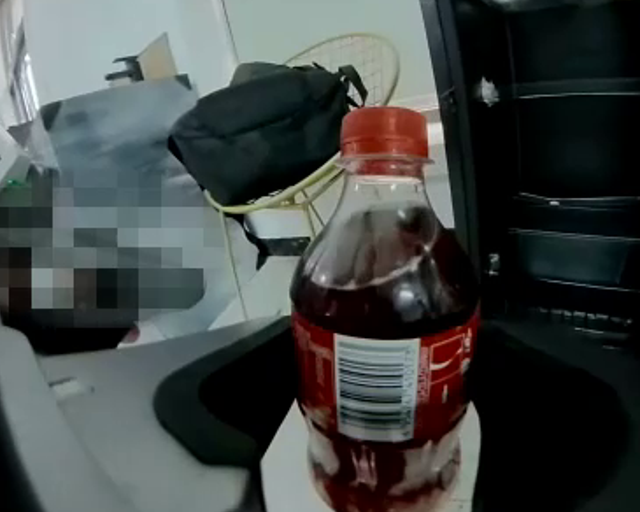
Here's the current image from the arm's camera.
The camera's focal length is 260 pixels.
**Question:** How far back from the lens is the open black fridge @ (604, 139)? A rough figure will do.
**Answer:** 29 centimetres

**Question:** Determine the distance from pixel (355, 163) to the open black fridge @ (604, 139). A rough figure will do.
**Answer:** 59 centimetres

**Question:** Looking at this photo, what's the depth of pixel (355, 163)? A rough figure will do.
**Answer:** 7 centimetres

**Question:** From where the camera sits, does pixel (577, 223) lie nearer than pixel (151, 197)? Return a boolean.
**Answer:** true

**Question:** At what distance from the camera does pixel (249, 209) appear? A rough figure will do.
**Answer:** 49 centimetres

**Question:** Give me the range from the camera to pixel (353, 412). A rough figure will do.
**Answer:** 7 centimetres

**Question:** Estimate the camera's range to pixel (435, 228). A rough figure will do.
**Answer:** 7 centimetres

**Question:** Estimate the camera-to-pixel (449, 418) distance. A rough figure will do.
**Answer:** 7 centimetres

